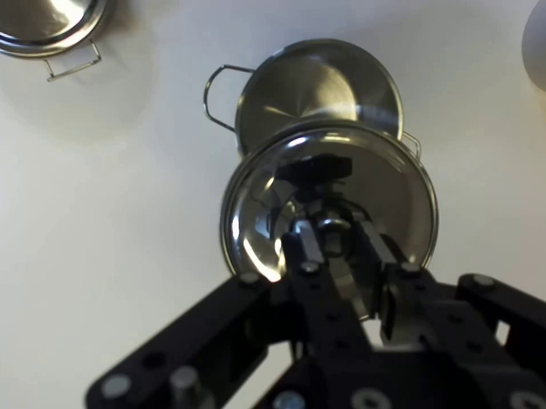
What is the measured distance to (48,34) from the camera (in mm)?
233

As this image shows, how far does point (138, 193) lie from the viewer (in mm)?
301

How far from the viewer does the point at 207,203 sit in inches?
12.10

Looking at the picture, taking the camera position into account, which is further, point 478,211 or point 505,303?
point 478,211

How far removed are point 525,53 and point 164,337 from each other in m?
0.303

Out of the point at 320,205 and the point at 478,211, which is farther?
the point at 478,211

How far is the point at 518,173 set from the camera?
0.320 metres

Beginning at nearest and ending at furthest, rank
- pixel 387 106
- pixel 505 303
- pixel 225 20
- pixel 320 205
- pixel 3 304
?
1. pixel 505 303
2. pixel 320 205
3. pixel 387 106
4. pixel 225 20
5. pixel 3 304

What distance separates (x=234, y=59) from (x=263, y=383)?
0.846 ft

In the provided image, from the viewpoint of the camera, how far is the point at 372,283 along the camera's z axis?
0.454ft

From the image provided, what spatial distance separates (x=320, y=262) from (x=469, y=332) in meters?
0.049

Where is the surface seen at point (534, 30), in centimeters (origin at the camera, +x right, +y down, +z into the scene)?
(16.8, -11.2, 27.6)

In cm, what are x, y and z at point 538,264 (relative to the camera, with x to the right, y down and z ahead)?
(21.3, 4.9, 34.3)

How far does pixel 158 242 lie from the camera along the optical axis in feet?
1.023

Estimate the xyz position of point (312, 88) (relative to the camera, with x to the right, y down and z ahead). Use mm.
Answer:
(21, -63, 228)

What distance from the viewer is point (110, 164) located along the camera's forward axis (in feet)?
0.961

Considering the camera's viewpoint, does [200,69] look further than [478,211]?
No

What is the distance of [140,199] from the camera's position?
30.2 cm

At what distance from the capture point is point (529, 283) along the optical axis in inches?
13.63

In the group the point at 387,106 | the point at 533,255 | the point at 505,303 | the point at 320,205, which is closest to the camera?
the point at 505,303

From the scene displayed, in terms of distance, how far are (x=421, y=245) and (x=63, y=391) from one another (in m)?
0.314

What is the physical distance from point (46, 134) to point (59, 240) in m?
0.078

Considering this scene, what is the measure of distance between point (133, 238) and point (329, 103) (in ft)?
0.579
